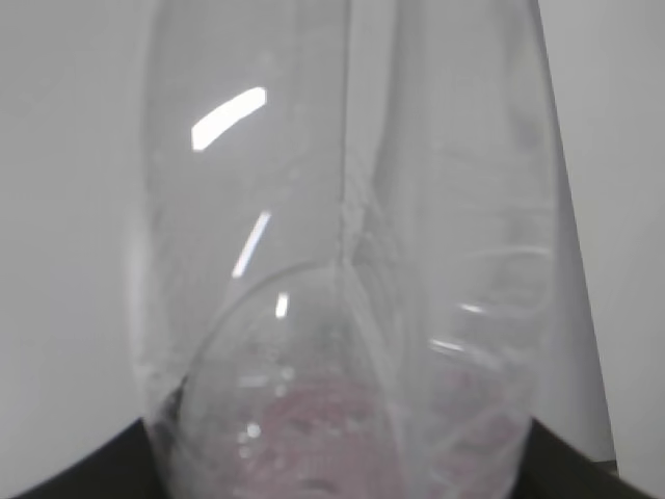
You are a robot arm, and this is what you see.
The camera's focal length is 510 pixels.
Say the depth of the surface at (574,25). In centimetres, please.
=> Roughly 36.8 cm.
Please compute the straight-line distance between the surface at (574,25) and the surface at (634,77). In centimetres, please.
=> roughly 8.5 cm
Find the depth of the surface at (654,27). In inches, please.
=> Somewhere near 11.3 in.
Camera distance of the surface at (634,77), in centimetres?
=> It's about 30.5 cm away.
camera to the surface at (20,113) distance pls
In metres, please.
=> Roughly 0.339 m from the viewpoint.
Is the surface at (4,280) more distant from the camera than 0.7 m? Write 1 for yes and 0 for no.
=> 0
